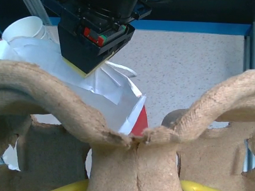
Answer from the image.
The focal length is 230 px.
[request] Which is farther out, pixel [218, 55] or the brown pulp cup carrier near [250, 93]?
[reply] pixel [218, 55]
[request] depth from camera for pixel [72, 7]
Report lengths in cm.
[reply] 19.7
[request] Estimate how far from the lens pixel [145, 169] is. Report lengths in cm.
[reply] 6.7
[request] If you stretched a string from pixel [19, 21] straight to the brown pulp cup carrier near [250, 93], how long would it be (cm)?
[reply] 53.5
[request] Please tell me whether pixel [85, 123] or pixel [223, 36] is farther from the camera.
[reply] pixel [223, 36]
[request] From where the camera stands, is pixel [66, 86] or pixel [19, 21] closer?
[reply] pixel [66, 86]
